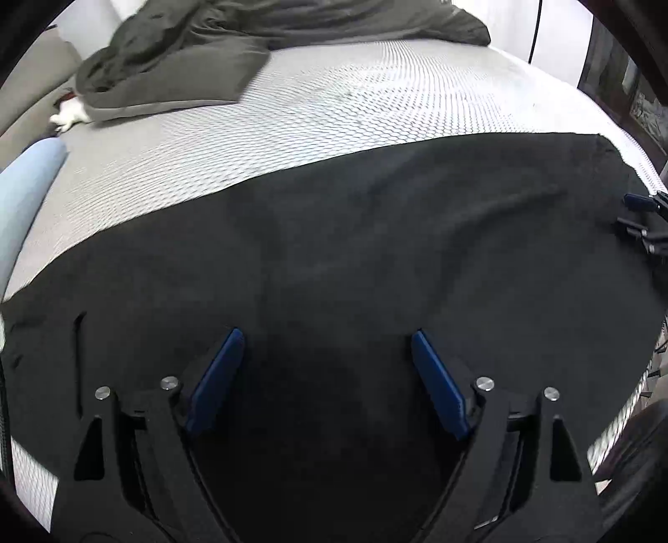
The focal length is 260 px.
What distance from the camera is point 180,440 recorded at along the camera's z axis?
0.153 ft

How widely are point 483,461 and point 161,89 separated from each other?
65.1cm

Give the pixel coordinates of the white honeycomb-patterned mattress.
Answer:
(334, 109)

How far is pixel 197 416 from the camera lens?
0.209 feet

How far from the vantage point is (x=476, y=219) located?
160mm

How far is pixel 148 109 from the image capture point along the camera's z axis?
13.54 inches

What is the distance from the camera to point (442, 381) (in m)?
0.082

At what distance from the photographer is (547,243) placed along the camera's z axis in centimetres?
14.8

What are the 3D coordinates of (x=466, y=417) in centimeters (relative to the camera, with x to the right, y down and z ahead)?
(4.2, 4.5, 6.1)

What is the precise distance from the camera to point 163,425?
51 millimetres

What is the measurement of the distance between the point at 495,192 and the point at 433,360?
0.518 ft

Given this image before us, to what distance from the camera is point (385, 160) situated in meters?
0.193

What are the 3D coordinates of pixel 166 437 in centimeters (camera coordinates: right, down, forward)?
(-4.3, 4.5, 4.7)
